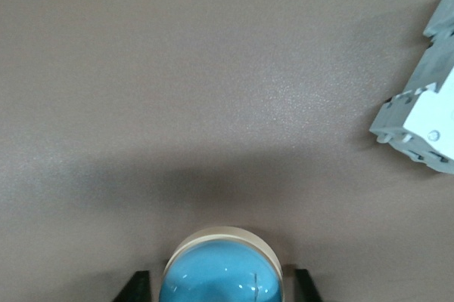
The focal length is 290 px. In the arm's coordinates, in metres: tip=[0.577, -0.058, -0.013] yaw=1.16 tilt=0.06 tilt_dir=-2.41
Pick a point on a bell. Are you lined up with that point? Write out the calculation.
Bell: at (221, 286)
Going straight down, the gripper lands at: (221, 279)
Gap right in the image ≈ 0.005 m
Gap up in the image ≈ 0.016 m (as if seen from straight overhead; perspective puts the point's pixel below the landing spot)
Image right, in the arm's axes = (cos(yaw), sin(yaw)) = (cos(1.16), sin(1.16)) = (0.399, 0.917)
Image up, in the arm's axes = (-sin(yaw), cos(yaw)) = (-0.917, 0.399)
Move = gap right * image right + gap up * image up = 0.005 * (0.399, 0.917) + 0.016 * (-0.917, 0.399) = (-0.013, 0.011) m
New position = tip + move = (0.577, -0.058) + (-0.013, 0.011) = (0.564, -0.047) m
Distance to move = sqrt((-0.013)^2 + 0.011^2) = 0.017 m
Lined up (within 0.02 m)? 0.017 < 0.02, so yes
